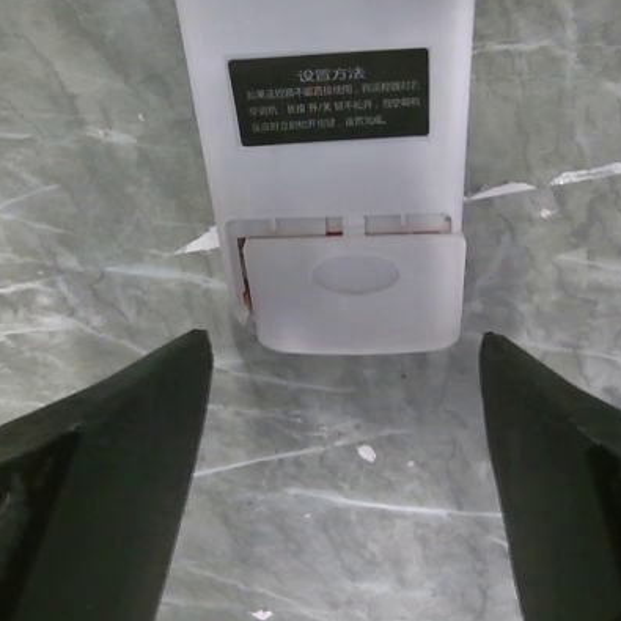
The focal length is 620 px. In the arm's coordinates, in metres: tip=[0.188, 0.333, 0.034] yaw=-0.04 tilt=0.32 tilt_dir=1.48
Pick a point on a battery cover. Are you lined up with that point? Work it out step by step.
Battery cover: at (351, 288)
Going straight down, the gripper lands at: (339, 345)
Gap right in the picture ≈ 0.003 m
Gap up in the picture ≈ 0.017 m
Picture right, in the arm's axes = (cos(yaw), sin(yaw)) = (cos(-0.04), sin(-0.04)) = (0.999, -0.040)
Picture up, in the arm's axes = (-sin(yaw), cos(yaw)) = (0.040, 0.999)
Move = gap right × picture right + gap up × picture up = 0.003 × (0.999, -0.040) + 0.017 × (0.040, 0.999) = (0.004, 0.017) m
Goal = tip + move = (0.188, 0.333) + (0.004, 0.017) = (0.192, 0.350) m
Length of the move = √(0.004² + 0.017²) = 0.017 m
Lined up (within 0.02 m)? 0.017 < 0.02, so yes
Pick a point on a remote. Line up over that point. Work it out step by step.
Remote: at (319, 178)
Going straight down, the gripper lands at: (339, 345)
Gap right in the picture ≈ -0.003 m
Gap up in the picture ≈ 0.044 m
Picture right, in the arm's axes = (cos(yaw), sin(yaw)) = (cos(-0.04), sin(-0.04)) = (0.999, -0.040)
Picture up, in the arm's axes = (-sin(yaw), cos(yaw)) = (0.040, 0.999)
Move = gap right × picture right + gap up × picture up = -0.003 × (0.999, -0.040) + 0.044 × (0.040, 0.999) = (-0.001, 0.044) m
Goal = tip + move = (0.188, 0.333) + (-0.001, 0.044) = (0.187, 0.377) m
Length of the move = √((-0.001)² + 0.044²) = 0.044 m
Lined up already (within 0.02 m)? 0.044 ≥ 0.02, so no
